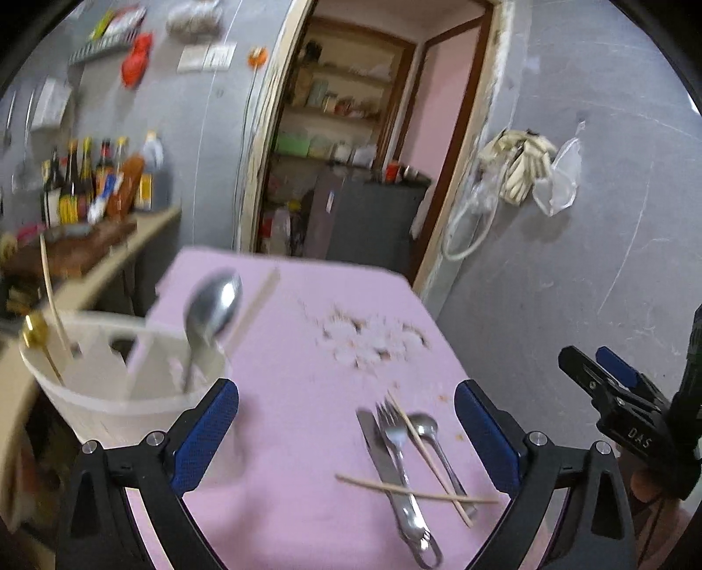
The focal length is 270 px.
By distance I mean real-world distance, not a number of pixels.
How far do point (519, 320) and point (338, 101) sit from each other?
1.93 metres

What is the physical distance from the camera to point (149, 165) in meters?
0.53

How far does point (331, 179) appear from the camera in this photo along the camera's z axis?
126.7 cm

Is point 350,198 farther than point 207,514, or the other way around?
point 350,198

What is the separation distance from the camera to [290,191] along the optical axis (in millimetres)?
1891

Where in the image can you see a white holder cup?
(118, 394)

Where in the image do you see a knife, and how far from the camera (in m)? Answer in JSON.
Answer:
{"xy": [379, 456], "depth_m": 0.245}

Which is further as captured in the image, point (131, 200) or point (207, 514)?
point (131, 200)

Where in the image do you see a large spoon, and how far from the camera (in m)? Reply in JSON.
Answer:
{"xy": [213, 307], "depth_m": 0.156}

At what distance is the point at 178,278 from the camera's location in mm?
405

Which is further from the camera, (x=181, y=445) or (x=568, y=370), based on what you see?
(x=568, y=370)

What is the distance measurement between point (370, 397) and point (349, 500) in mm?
135

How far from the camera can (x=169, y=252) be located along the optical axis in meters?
0.77

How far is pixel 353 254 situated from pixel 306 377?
1088mm

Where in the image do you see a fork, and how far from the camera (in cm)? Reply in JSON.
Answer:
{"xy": [398, 442], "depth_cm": 25.8}

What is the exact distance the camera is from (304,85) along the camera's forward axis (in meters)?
1.47

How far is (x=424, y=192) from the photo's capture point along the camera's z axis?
1254mm

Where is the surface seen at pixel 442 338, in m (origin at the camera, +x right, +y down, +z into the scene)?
(0.170, 0.058, 0.461)

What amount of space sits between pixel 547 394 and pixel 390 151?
1.88 metres

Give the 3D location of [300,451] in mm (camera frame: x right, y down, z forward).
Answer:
(-45, 143, 235)

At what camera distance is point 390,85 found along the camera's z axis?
156.3 centimetres
